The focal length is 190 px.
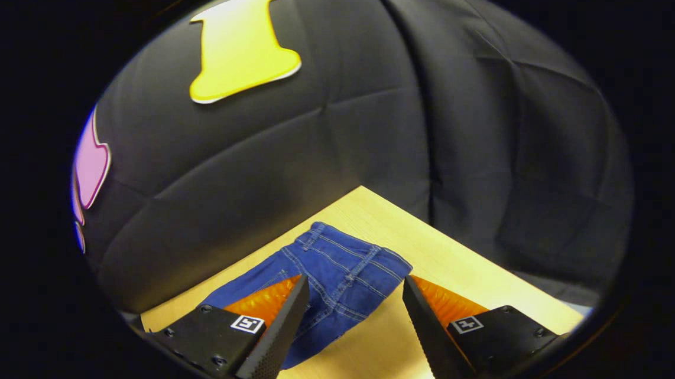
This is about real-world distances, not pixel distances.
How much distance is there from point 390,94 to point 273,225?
1.174ft

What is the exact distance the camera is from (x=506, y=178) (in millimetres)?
342

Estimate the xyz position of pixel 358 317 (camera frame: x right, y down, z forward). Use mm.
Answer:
(20, 160, 163)

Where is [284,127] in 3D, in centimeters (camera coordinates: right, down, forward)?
(-7.6, -10.0, 24.8)

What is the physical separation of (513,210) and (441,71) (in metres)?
0.454

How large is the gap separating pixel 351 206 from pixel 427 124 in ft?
1.002

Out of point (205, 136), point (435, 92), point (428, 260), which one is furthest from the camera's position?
point (435, 92)

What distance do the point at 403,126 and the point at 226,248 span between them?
44.5cm

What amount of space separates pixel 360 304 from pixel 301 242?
0.150 m

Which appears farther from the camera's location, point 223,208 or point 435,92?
point 435,92

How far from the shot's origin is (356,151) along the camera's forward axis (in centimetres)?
33.9

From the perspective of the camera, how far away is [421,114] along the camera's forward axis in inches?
15.20

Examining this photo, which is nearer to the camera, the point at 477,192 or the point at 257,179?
the point at 257,179

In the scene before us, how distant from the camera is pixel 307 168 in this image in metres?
0.300

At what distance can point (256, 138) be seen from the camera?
0.765 ft

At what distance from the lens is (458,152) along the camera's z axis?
1.343ft

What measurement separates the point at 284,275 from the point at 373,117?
337 millimetres

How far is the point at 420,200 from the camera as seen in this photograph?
540mm

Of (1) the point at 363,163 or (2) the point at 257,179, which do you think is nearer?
(2) the point at 257,179

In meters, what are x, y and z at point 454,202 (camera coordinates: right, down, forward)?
(0.358, 0.042, 0.498)

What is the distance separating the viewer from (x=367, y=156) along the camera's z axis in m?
0.359

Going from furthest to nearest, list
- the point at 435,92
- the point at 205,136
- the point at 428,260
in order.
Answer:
the point at 435,92, the point at 428,260, the point at 205,136

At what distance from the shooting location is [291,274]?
242 millimetres
